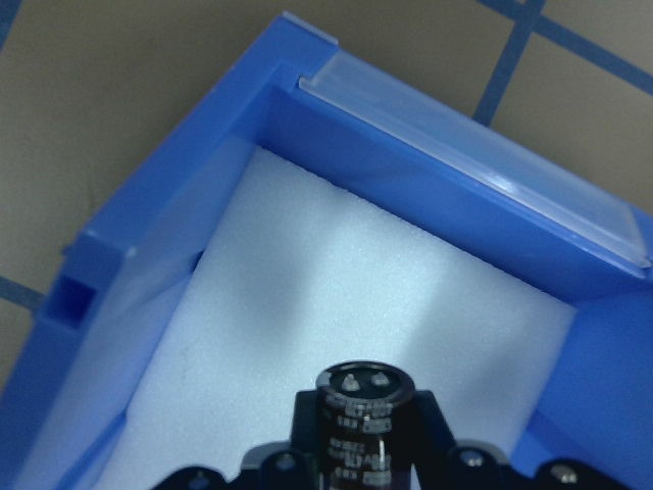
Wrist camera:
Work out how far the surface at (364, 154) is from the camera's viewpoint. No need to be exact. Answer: 19 centimetres.
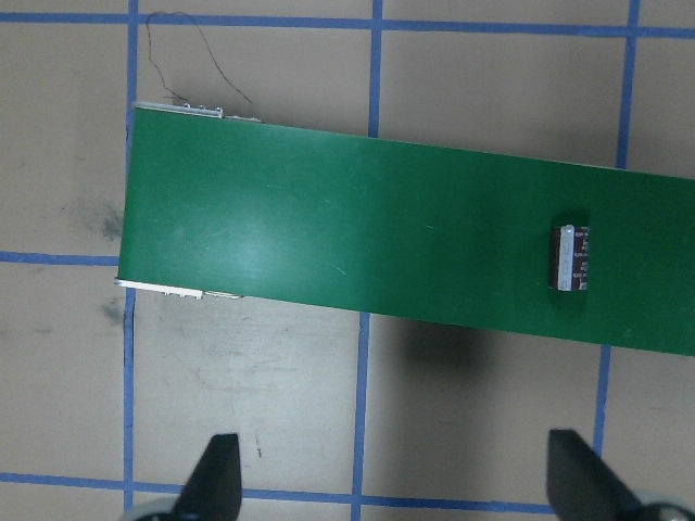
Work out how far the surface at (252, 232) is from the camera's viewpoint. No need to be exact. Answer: 43 centimetres.
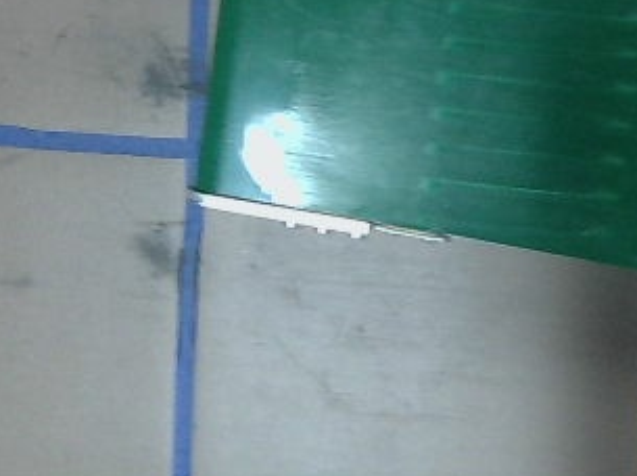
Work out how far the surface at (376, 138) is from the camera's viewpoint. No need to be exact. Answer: 40 centimetres.
